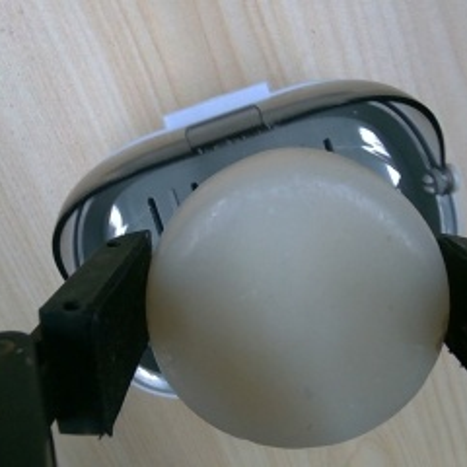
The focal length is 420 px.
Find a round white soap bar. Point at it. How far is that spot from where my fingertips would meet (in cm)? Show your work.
Where the fingertips would meet: at (287, 257), depth ~ 11.2 cm
Round white soap bar: at (298, 296), depth ~ 7.7 cm
Ahead = object depth - fingertip depth = 7.7 - 11.2 = -3.5 cm
Right of the fingertips ~ -0.1 cm
Down from the fingertips ~ 0.5 cm
Distance = sqrt(ahead**2 + right**2 + down**2) = sqrt((-3.5)**2 + (-0.1)**2 + 0.5**2) = 3.5 cm
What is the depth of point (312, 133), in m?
0.12
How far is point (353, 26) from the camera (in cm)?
16.7
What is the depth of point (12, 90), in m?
0.16
